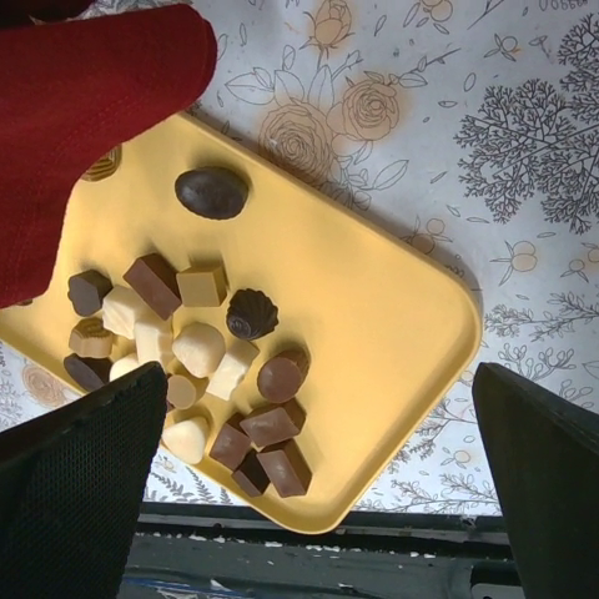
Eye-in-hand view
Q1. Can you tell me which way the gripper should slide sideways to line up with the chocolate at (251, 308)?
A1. Left

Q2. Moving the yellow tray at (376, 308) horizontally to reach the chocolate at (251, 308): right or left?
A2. Left

